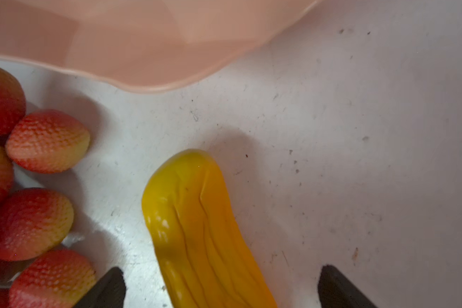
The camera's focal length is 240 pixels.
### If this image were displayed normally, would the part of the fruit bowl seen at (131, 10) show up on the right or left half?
left

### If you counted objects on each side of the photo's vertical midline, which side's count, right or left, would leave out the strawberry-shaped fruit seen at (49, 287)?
right

